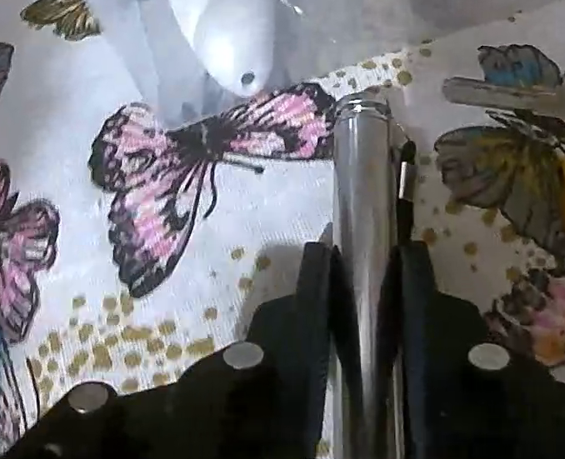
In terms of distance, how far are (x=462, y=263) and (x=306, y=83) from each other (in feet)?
0.226

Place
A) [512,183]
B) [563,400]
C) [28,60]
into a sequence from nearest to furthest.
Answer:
[563,400] → [512,183] → [28,60]

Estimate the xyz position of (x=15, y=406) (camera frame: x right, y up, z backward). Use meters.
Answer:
(-0.074, -0.051, -0.122)

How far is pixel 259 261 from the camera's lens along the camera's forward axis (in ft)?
0.432

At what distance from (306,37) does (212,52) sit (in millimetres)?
26

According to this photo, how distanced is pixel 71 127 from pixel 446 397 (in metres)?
0.128

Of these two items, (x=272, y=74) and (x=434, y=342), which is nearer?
(x=434, y=342)

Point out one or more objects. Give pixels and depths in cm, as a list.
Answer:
- metal tube (366,259): 11.8 cm

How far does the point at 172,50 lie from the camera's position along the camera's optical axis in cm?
11.7

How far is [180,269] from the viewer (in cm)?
13.2

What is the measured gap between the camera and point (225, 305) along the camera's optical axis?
0.129m

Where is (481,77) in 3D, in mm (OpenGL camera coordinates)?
(61, 46, -144)

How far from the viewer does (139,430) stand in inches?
2.96

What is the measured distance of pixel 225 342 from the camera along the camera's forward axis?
125mm

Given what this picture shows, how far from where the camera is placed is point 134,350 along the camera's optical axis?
0.414 feet

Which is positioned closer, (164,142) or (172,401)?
(172,401)

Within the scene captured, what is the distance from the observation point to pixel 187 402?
0.076 m
